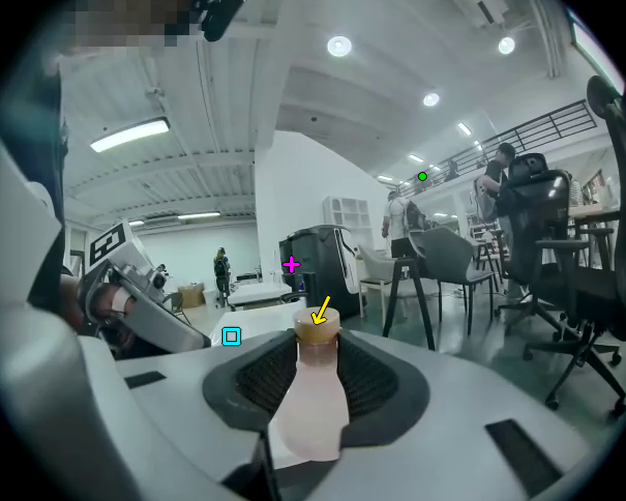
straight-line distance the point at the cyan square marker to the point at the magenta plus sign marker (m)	1.54
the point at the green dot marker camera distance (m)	5.44
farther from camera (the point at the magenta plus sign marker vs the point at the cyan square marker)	point at the magenta plus sign marker
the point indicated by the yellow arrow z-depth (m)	0.10
